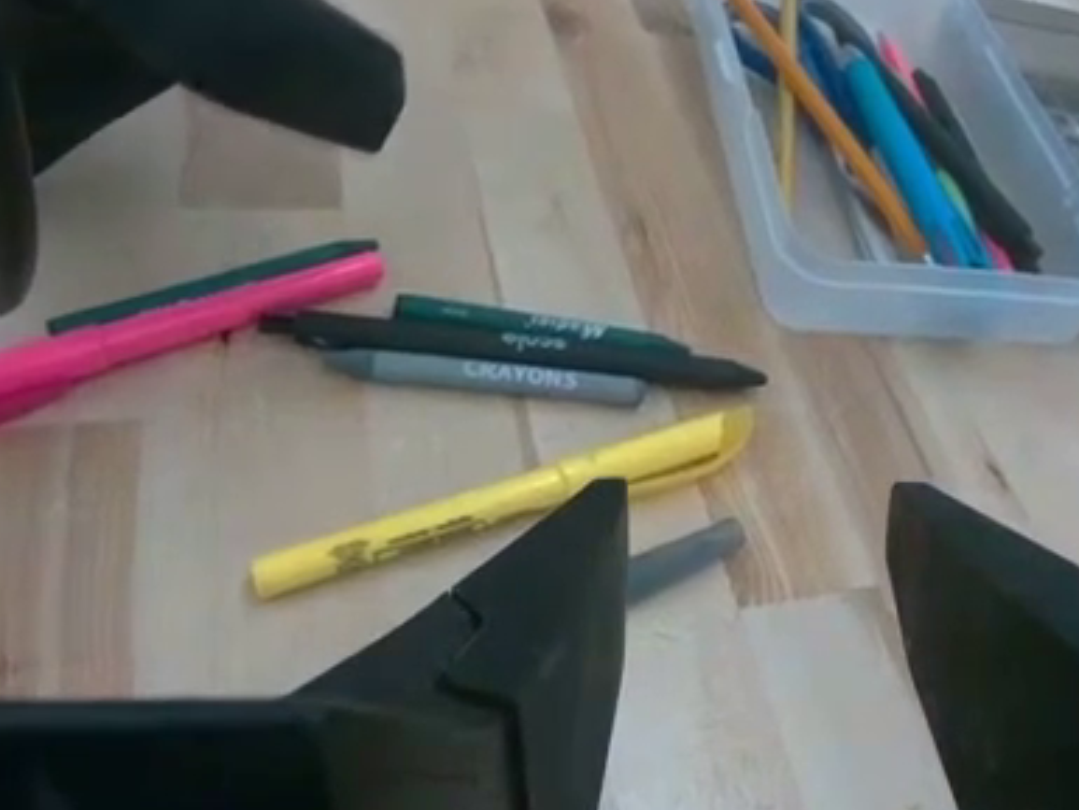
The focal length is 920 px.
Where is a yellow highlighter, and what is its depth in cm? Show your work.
Location: (491, 503)
Edge pixels: (253, 589), (750, 432)
Size in pixels = sqrt((750 - 253)^2 + (589 - 432)^2) = 521 px
Physical size ≈ 13.4 cm
Depth = focal length * physical size / size in pixels = 920 * 13.4 / 521 = 23.7 cm
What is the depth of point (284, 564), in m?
0.203
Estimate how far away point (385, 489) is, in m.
0.229
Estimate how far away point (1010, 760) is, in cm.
7.6
